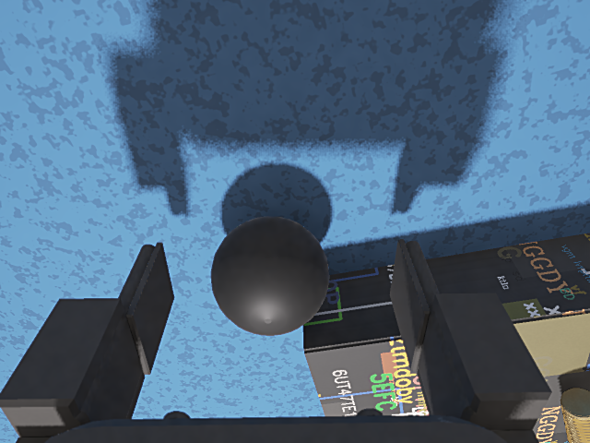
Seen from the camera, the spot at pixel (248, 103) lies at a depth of 132 mm.
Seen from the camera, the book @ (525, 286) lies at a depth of 151 mm.
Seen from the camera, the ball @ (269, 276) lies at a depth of 128 mm.
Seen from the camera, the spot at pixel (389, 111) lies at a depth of 134 mm.
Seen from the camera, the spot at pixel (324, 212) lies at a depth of 157 mm.
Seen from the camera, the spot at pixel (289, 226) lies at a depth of 139 mm.
